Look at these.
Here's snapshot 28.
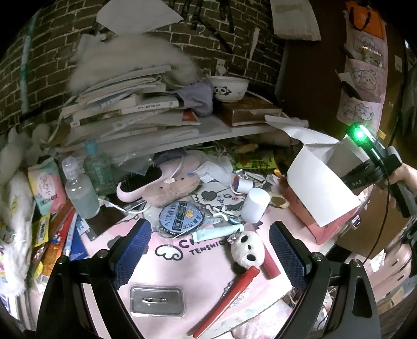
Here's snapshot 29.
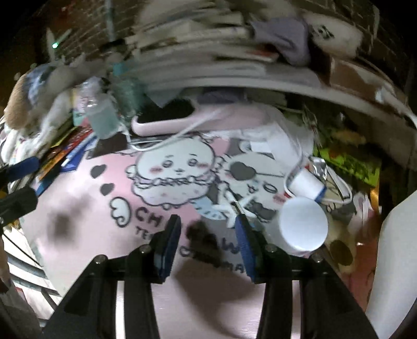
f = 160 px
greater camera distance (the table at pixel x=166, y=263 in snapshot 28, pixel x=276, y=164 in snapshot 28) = pixel x=276, y=164 in snapshot 28
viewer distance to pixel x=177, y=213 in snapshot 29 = 14.8 cm
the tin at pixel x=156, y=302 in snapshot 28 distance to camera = 14.4 cm
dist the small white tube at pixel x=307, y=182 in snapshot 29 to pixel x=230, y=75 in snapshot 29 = 15.7 cm
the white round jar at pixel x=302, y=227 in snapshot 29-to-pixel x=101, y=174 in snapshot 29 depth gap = 9.7 cm
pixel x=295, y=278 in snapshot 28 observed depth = 6.6 cm
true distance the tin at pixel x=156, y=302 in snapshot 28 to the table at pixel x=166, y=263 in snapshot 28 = 6.0 cm
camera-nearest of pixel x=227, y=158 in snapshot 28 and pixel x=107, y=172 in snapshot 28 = pixel x=107, y=172 in snapshot 28
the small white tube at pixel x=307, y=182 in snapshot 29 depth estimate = 12.9 cm
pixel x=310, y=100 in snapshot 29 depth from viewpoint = 21.0 cm
